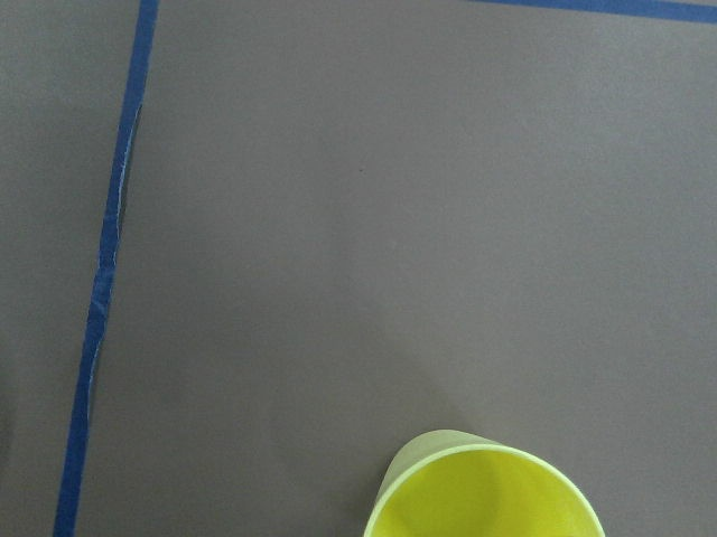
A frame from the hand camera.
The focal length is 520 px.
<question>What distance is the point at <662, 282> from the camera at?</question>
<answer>about 0.249 meters</answer>
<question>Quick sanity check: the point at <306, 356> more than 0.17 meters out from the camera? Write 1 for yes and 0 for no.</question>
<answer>1</answer>
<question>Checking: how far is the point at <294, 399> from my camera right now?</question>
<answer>about 0.245 meters</answer>
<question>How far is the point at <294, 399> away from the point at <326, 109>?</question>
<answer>about 0.144 meters</answer>
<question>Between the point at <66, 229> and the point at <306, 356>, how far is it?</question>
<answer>about 0.135 meters</answer>
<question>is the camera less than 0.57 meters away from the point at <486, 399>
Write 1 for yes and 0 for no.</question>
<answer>1</answer>
